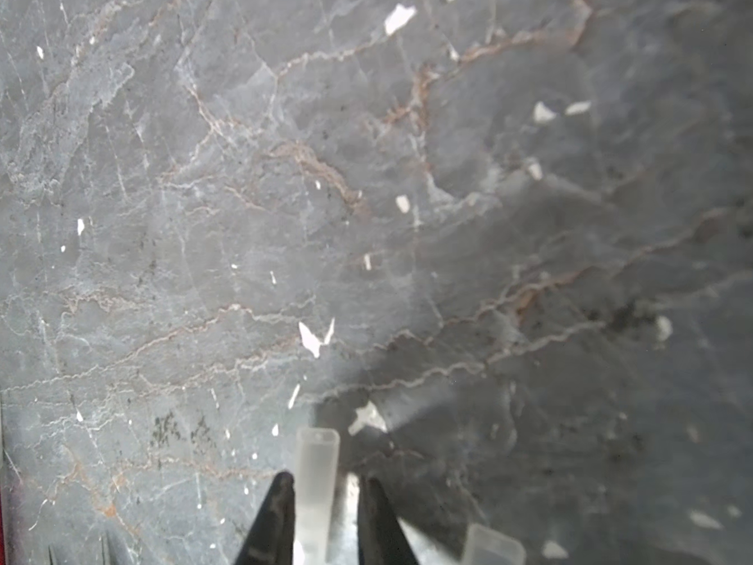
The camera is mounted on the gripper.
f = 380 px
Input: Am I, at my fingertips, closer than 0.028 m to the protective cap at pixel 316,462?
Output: yep
